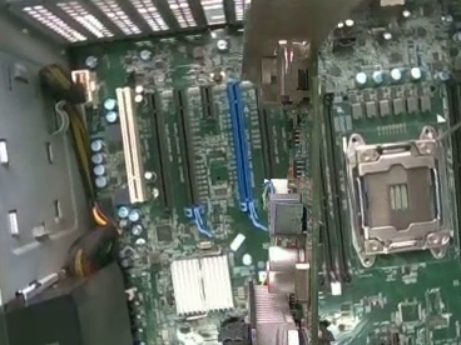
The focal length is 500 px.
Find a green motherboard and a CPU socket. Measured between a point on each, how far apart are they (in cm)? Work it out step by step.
Green motherboard: at (407, 70), depth ≈ 37.1 cm
CPU socket: at (396, 200), depth ≈ 37.6 cm
Offset in the image plane ≈ 9.9 cm
Depth offset = 37.6 - 37.1 = 0.5 cm
Straight-line distance = √(offset in the image plane² + depth offset²) = √(9.9² + 0.5²) = 9.9 cm
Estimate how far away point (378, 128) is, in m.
0.375
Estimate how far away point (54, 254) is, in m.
0.312
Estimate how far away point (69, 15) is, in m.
0.303
